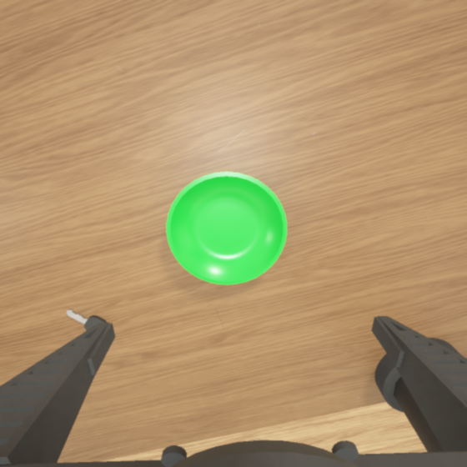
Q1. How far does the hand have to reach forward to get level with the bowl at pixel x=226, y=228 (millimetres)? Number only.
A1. 123

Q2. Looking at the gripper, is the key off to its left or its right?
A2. left

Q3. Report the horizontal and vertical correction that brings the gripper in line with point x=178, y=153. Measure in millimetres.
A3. left by 44 and up by 58

